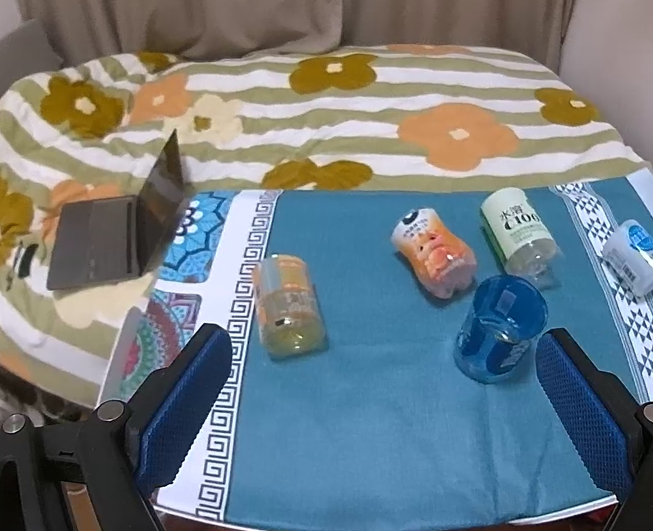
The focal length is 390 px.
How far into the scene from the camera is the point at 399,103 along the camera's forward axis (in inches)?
37.96

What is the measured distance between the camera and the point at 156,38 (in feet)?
4.267

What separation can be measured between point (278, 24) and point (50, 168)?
0.927m

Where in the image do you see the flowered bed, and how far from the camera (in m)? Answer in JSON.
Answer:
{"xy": [324, 115], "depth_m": 0.963}

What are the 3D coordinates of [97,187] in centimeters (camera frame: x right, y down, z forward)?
(-61.0, -18.2, 89.9)

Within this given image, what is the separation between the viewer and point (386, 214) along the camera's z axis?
48.2cm

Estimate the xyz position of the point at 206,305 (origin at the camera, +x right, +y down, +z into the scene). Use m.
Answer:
(-0.133, 0.045, 0.422)

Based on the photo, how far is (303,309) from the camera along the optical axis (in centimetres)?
34.7

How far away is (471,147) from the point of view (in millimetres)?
838

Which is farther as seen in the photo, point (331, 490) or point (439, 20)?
point (439, 20)

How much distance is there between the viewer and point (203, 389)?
98mm

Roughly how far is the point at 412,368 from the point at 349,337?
68mm

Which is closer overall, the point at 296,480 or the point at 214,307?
the point at 296,480

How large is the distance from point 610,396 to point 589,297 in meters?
0.376

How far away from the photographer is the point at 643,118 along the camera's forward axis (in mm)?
828

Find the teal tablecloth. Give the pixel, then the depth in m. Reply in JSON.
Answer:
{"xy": [389, 436], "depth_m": 0.317}

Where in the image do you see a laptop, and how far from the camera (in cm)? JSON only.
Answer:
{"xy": [119, 231], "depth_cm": 79.5}

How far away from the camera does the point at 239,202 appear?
0.520 m

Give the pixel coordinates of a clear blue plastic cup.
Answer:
[498,327]

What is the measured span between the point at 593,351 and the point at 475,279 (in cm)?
15.3
